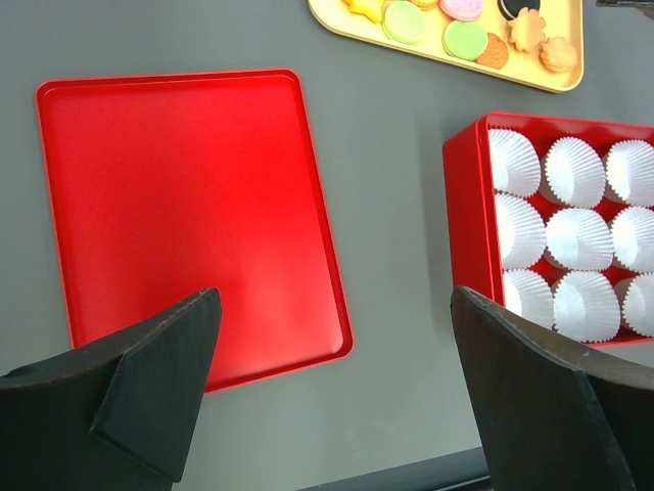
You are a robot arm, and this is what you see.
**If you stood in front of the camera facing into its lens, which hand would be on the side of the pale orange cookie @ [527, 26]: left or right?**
left

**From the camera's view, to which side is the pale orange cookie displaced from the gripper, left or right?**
right

